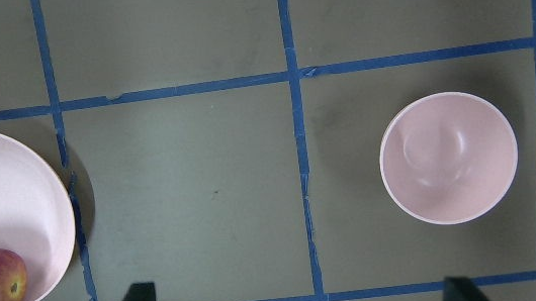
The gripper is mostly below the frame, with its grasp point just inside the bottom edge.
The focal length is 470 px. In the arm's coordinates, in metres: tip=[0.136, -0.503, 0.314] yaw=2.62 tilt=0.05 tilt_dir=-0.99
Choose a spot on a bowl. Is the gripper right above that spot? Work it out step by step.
Bowl: at (449, 149)
Going straight down, the gripper lands at: (289, 153)
Error right in the image ≈ 0.154 m
Error up in the image ≈ 0.002 m
Image right, in the arm's axes = (cos(yaw), sin(yaw)) = (cos(2.62), sin(2.62)) = (-0.867, 0.498)
Image up, in the arm's axes = (-sin(yaw), cos(yaw)) = (-0.498, -0.867)
Move = error right * image right + error up * image up = 0.154 * (-0.867, 0.498) + 0.002 * (-0.498, -0.867) = (-0.135, 0.075) m
Target = tip + move = (0.136, -0.503) + (-0.135, 0.075) = (0.001, -0.428) m
Length of the move = sqrt((-0.135)^2 + 0.075^2) = 0.154 m
Lined up (within 0.02 m)? 0.154 >= 0.02, so no
